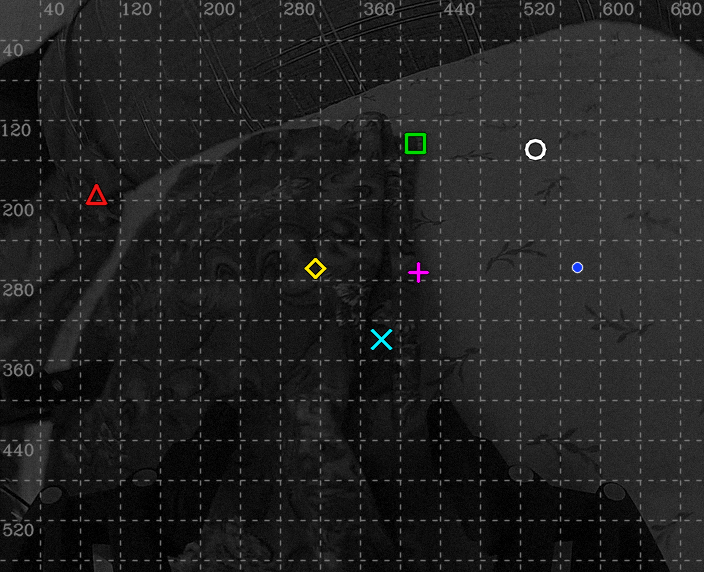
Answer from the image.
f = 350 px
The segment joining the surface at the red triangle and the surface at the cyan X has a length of sixty centimetres.
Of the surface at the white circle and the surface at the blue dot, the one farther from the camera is the surface at the white circle.
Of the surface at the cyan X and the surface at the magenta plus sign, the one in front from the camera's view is the surface at the cyan X.
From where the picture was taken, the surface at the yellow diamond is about thirteen centimetres away.
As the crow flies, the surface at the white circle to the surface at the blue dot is nine centimetres.
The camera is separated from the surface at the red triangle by forty-seven centimetres.
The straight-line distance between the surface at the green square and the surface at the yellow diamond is twelve centimetres.
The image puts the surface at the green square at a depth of twenty centimetres.
